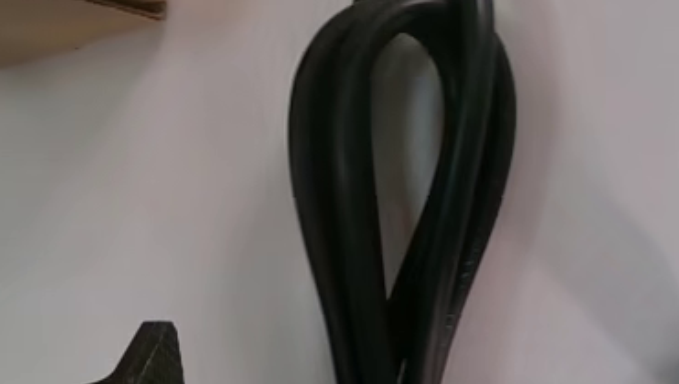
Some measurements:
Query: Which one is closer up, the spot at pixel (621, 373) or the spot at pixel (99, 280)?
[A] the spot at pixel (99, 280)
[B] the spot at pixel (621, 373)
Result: [B] the spot at pixel (621, 373)
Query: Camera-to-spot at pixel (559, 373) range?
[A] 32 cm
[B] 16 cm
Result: [B] 16 cm
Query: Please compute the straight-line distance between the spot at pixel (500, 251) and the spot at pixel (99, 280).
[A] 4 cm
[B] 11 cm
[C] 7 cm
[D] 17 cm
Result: [B] 11 cm
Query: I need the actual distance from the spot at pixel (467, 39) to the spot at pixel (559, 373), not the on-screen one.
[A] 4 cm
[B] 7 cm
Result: [B] 7 cm
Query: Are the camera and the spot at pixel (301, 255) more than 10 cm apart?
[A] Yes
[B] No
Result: [A] Yes
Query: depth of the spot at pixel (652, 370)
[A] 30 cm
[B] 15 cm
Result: [B] 15 cm
